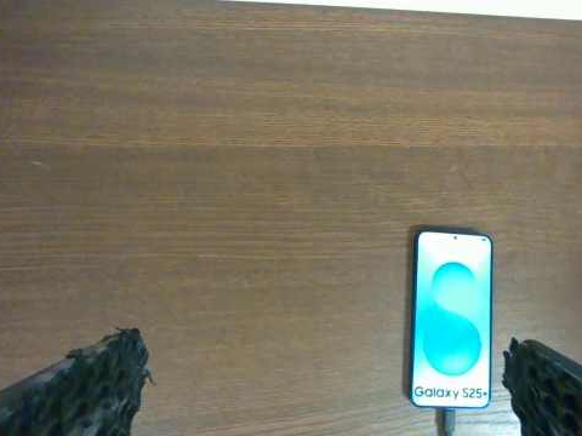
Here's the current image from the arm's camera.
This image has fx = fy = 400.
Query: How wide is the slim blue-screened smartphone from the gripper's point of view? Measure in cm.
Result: 7.5 cm
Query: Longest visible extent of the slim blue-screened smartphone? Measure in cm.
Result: 15.9 cm
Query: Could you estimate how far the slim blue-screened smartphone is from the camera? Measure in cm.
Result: 37.1 cm
